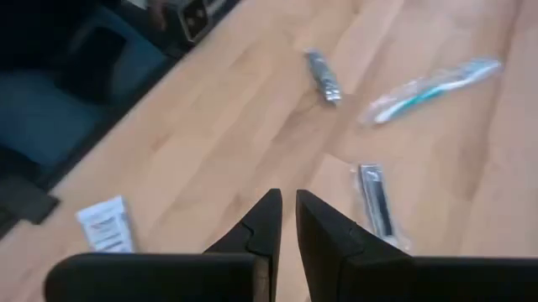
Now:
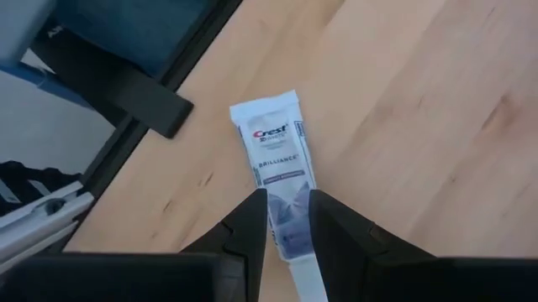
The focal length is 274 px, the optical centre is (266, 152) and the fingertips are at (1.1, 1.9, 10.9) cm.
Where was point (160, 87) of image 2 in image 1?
[36, 189]
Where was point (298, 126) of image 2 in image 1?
[121, 215]
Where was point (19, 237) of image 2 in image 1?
out of view
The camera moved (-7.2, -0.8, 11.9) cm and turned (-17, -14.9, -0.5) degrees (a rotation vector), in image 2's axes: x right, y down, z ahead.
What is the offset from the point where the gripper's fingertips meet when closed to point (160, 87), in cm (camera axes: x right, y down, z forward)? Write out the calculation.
Same point in image 1: (36, 189)
Lens distortion: small, but there's too little parallax to triangulate reliably
Depth by eye ≈ 15.9 cm
Right of the camera = (x − centre x) × depth / focal length = (160 − 266) × 15.9 / 274 = -6.2 cm
Down from the camera = (y − centre y) × depth / focal length = (87 − 152) × 15.9 / 274 = -3.8 cm
Offset = (right, down, depth) − fingertips = (-6.2, -3.8, 15.9) − (1.1, 1.9, 10.9) = (-7.3, -5.7, 5.0) cm
Between the fingers? no
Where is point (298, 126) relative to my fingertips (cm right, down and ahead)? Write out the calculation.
Same point in image 1: (121, 215)
Lens distortion: small
Corrected for the turn = (121, 215) rotated by (17, 14.9, 0.5) degrees = (205, 129)
Parallax in x = 205 − 298 = -93 px
Pixels from centre = 205 − 266 = -61 px
Depth = (focal length × move right − pixels from centre × move ahead) / parallax = (274 × (-7.2) − (-61) × 11.9) / (-93) = (-1972.8 − (-725.9)) / (-93) = -1246.9 / (-93) = 13.4 cm
Right of the camera = (x − centre x) × depth / focal length = (298 − 266) × 13.4 / 274 = 1.6 cm
Down from the camera = (y − centre y) × depth / focal length = (126 − 152) × 13.4 / 274 = -1.3 cm
Offset = (right, down, depth) − fingertips = (1.6, -1.3, 13.4) − (1.1, 1.9, 10.9) = (0.5, -3.2, 2.5) cm
Between the fingers? no
